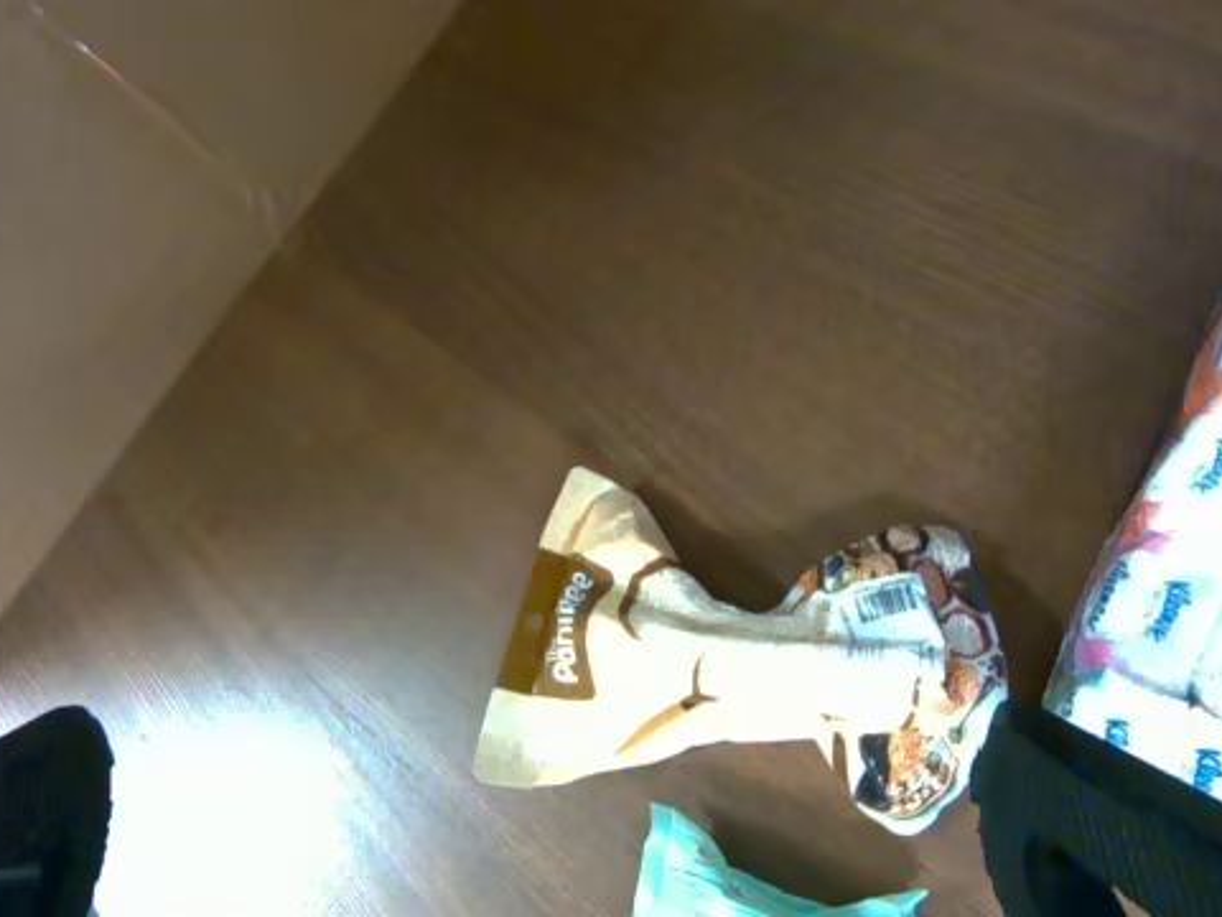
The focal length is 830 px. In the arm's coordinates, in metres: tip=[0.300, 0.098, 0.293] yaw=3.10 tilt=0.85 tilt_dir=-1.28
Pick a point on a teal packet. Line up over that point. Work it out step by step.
Teal packet: pixel (693, 877)
Spot straight below the gripper: (804, 748)
Offset right in the picture ~ -0.045 m
Offset up in the picture ~ -0.050 m
Picture right, in the arm's axes = (cos(yaw), sin(yaw)) = (cos(3.10), sin(3.10)) = (-0.999, 0.042)
Picture up, in the arm's axes = (-sin(yaw), cos(yaw)) = (-0.042, -0.999)
Move = offset right * picture right + offset up * picture up = -0.045 * (-0.999, 0.042) + (-0.050) * (-0.042, -0.999) = (0.047, 0.048) m
Goal = tip + move = (0.300, 0.098) + (0.047, 0.048) = (0.347, 0.146) m
Distance to move = sqrt(0.047**2 + 0.048**2) = 0.067 m
Lined up before moving (within 0.02 m)? 0.067 >= 0.02, so no
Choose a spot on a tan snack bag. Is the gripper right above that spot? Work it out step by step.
Tan snack bag: pixel (650, 673)
Spot straight below the gripper: (804, 748)
Offset right in the picture ~ -0.059 m
Offset up in the picture ~ 0.032 m
Picture right, in the arm's axes = (cos(yaw), sin(yaw)) = (cos(3.10), sin(3.10)) = (-0.999, 0.042)
Picture up, in the arm's axes = (-sin(yaw), cos(yaw)) = (-0.042, -0.999)
Move = offset right * picture right + offset up * picture up = -0.059 * (-0.999, 0.042) + 0.032 * (-0.042, -0.999) = (0.058, -0.034) m
Goal = tip + move = (0.300, 0.098) + (0.058, -0.034) = (0.358, 0.064) m
Distance to move = sqrt(0.058**2 + (-0.034)**2) = 0.067 m
Lined up (within 0.02 m)? 0.067 >= 0.02, so no
